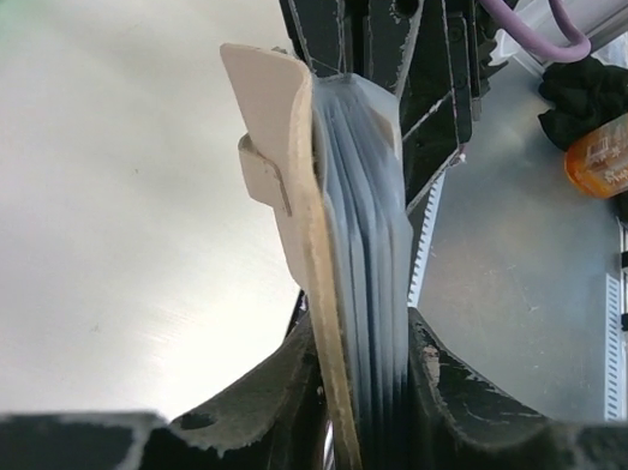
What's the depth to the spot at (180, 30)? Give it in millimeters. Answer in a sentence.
The range from the camera to the spot at (180, 30) is 518 millimeters.
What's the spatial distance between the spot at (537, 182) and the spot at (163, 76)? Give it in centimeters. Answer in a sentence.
A string stretched from the spot at (537, 182) to the spot at (163, 76) would measure 53.0 centimeters.
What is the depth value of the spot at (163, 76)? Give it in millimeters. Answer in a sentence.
Looking through the camera, the spot at (163, 76) is about 493 millimeters away.
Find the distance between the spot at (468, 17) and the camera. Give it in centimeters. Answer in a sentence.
The estimated depth of the spot at (468, 17) from the camera is 19.1 centimeters.
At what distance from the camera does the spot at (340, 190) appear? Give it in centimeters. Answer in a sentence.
The spot at (340, 190) sits 9.8 centimeters from the camera.
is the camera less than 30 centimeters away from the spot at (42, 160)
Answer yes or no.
No
